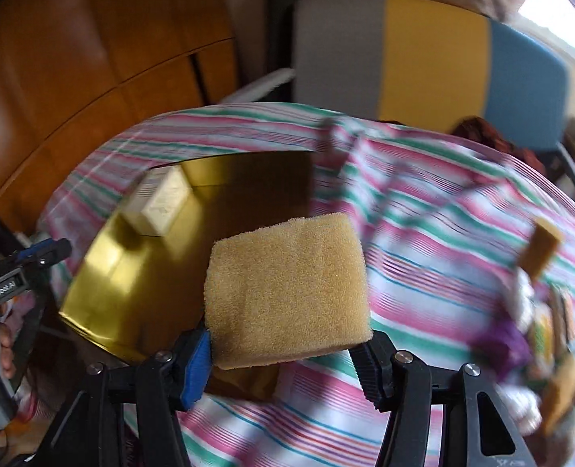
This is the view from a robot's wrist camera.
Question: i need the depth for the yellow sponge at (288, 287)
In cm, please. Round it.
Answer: The yellow sponge at (288, 287) lies at roughly 10 centimetres from the camera.

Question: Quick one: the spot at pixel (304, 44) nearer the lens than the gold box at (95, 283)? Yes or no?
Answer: No

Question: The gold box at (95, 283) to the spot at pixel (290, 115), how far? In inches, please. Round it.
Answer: The vector from the gold box at (95, 283) to the spot at pixel (290, 115) has a length of 18 inches.

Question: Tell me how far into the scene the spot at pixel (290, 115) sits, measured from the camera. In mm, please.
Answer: In camera coordinates, the spot at pixel (290, 115) has a depth of 461 millimetres.

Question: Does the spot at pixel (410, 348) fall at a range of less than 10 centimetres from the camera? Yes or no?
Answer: No

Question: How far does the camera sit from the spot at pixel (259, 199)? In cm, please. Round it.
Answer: From the lens, the spot at pixel (259, 199) is about 32 centimetres away.

